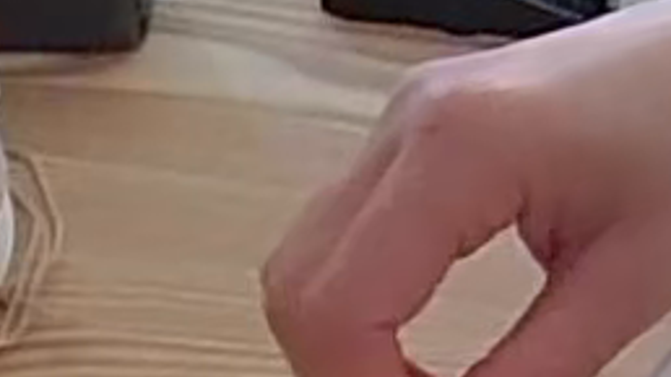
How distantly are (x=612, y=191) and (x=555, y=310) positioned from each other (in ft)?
0.08

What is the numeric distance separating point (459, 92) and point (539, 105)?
1.5 centimetres

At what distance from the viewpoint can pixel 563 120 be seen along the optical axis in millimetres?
291

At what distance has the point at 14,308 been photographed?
51.5 centimetres

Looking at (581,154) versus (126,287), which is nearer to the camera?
(581,154)

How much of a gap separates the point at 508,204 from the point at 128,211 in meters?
0.27

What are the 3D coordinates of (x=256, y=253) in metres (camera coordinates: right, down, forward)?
(-0.026, 0.021, 0.532)

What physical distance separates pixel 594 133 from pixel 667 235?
0.03 meters

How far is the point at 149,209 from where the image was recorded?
21.49 inches

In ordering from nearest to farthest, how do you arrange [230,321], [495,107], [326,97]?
[495,107]
[230,321]
[326,97]

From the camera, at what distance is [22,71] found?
595mm

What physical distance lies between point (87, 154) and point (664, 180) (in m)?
0.30

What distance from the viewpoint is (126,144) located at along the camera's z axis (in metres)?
0.57

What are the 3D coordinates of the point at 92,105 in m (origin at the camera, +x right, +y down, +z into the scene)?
(-0.085, -0.029, 0.584)

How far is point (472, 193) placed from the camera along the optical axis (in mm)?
288

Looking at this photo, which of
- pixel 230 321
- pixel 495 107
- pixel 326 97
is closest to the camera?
pixel 495 107

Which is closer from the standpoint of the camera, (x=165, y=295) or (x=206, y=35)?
(x=165, y=295)

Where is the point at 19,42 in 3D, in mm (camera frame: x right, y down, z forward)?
(-113, -52, 600)

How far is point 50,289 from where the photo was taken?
52.1 centimetres

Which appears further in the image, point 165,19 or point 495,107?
point 165,19

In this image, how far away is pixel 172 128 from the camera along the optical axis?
1.886ft

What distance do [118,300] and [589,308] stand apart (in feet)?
0.81

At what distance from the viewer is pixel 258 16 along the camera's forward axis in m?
0.61
